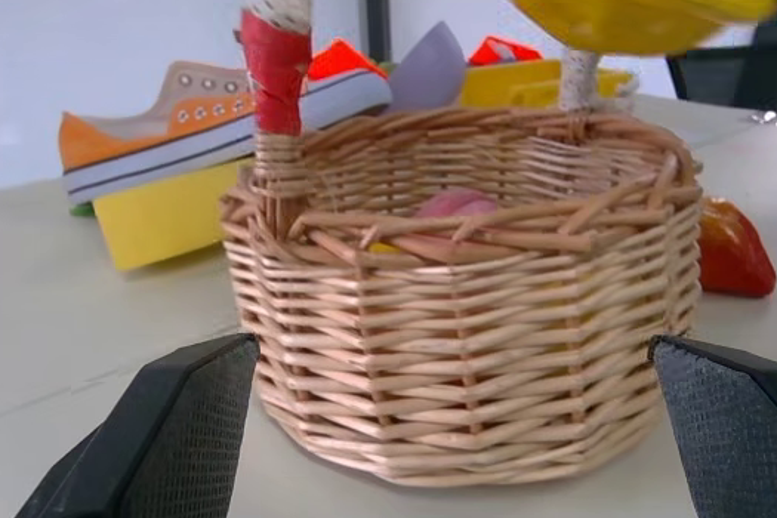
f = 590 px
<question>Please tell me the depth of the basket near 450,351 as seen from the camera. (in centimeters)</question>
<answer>That's 18.0 cm.</answer>
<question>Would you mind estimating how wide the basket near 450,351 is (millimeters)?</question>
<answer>The basket near 450,351: about 171 mm.</answer>
